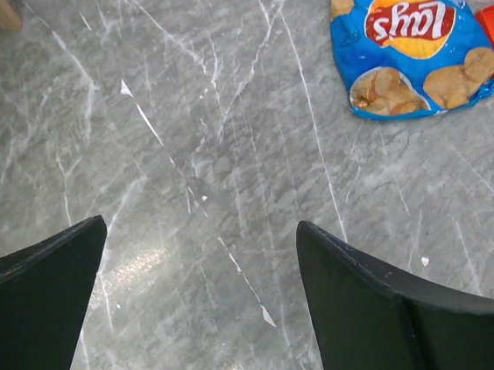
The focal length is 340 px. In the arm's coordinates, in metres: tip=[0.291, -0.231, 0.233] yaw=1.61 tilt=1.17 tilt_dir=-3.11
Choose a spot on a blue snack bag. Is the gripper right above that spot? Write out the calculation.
Blue snack bag: at (412, 51)
Going straight down, the gripper lands at: (202, 262)
Offset right in the picture ~ 0.239 m
Offset up in the picture ~ 0.240 m
Picture right, in the arm's axes = (cos(yaw), sin(yaw)) = (cos(1.61), sin(1.61)) = (-0.039, 0.999)
Picture up, in the arm's axes = (-sin(yaw), cos(yaw)) = (-0.999, -0.039)
Move = offset right * picture right + offset up * picture up = 0.239 * (-0.039, 0.999) + 0.240 * (-0.999, -0.039) = (-0.249, 0.229) m
Goal = tip + move = (0.291, -0.231) + (-0.249, 0.229) = (0.042, -0.002) m
Distance to move = sqrt((-0.249)**2 + 0.229**2) = 0.338 m
Lined up (within 0.02 m)? 0.338 >= 0.02, so no
